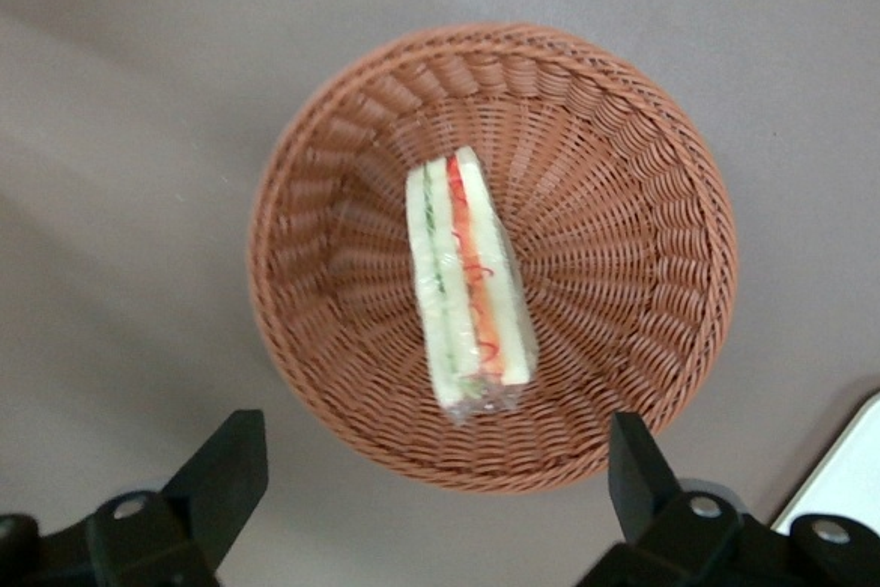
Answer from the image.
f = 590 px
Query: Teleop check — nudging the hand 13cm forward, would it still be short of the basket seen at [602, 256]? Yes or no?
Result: Yes.
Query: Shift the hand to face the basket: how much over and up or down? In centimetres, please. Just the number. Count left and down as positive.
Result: (-9.1, 0.0)
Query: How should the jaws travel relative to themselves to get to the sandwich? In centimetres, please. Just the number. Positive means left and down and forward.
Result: (-0.4, -0.2, 14.4)
